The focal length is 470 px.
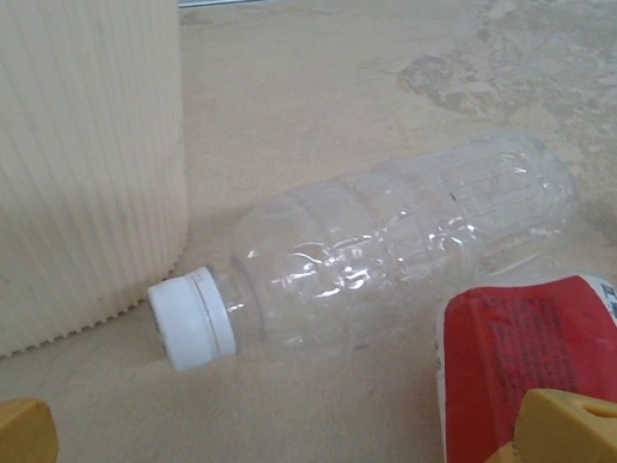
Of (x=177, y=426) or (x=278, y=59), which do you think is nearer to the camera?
(x=177, y=426)

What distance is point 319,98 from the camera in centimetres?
30.6

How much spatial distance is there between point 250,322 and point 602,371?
3.83 inches

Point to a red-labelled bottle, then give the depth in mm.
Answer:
(539,342), 130 mm

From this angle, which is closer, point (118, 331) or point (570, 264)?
point (118, 331)

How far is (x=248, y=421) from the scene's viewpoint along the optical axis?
166 mm

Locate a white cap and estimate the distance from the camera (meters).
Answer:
(194, 318), 0.141 meters

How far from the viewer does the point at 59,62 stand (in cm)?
9.1

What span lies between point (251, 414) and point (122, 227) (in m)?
0.082

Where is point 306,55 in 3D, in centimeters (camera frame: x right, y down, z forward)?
(-0.2, -12.8, 34.2)

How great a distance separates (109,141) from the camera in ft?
0.377

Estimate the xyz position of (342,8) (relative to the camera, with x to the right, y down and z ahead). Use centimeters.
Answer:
(2.8, -18.7, 39.8)

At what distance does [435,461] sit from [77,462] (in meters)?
0.124

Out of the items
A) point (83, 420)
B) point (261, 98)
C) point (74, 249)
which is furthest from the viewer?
point (261, 98)

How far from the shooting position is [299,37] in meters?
0.359

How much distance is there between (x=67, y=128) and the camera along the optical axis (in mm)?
103

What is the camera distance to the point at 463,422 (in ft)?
0.432

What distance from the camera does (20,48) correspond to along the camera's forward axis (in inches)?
3.32
